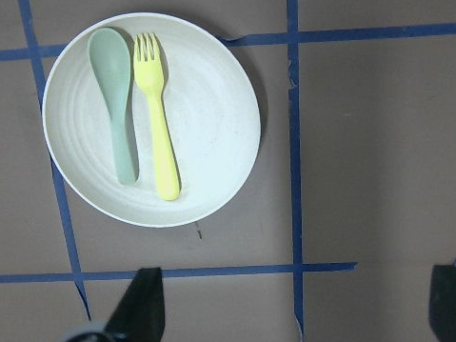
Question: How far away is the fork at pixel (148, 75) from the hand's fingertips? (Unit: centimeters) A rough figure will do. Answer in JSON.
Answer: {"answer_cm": 29}

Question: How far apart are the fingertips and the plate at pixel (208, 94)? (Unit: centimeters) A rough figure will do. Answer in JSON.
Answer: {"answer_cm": 29}

